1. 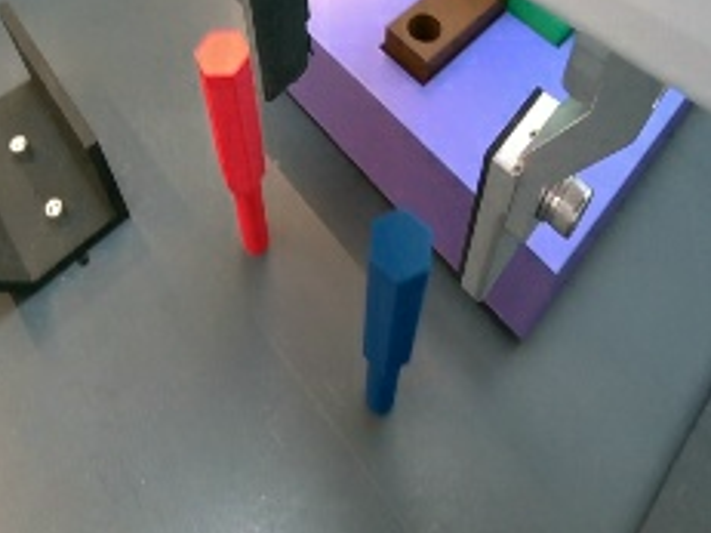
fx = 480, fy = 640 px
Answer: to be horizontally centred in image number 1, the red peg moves right.
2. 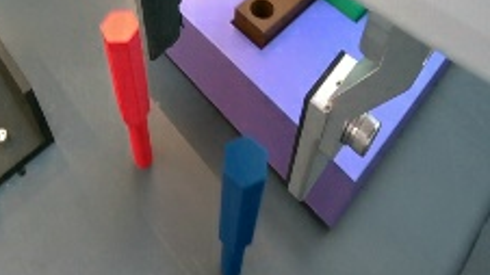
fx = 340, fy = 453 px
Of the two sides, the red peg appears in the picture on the left.
